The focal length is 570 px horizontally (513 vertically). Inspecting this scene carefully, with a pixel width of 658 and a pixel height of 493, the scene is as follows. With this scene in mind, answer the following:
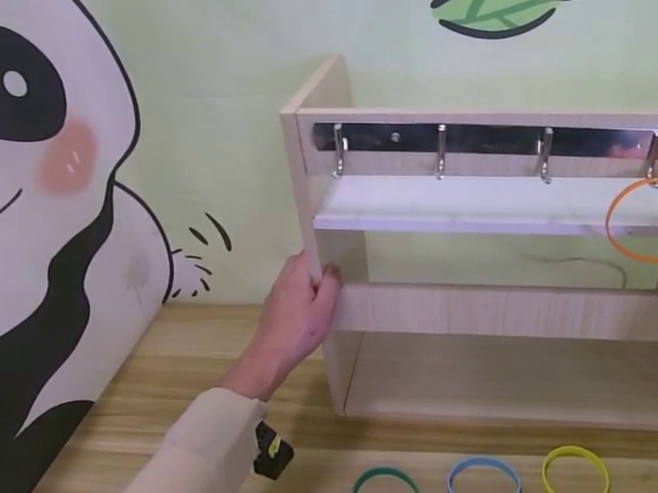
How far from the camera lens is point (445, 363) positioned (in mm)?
679

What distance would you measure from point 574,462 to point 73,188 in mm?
599

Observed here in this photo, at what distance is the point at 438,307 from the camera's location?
54.0 centimetres

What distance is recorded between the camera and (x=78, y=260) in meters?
0.676

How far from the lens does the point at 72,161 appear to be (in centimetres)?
62.8

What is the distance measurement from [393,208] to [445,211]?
1.75 inches

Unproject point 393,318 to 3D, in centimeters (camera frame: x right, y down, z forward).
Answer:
(6.4, 7.7, 55.4)

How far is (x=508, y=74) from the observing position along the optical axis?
55.6 centimetres

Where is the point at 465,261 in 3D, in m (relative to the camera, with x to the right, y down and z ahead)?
(0.187, 0.023, 0.762)

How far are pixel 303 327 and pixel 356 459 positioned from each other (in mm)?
200

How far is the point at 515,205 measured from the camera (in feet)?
1.512

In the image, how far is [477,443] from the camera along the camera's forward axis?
1.975ft

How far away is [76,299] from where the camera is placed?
26.13 inches

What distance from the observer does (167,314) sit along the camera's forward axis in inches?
34.13

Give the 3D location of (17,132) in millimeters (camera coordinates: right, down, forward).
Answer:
(-274, -116, 550)
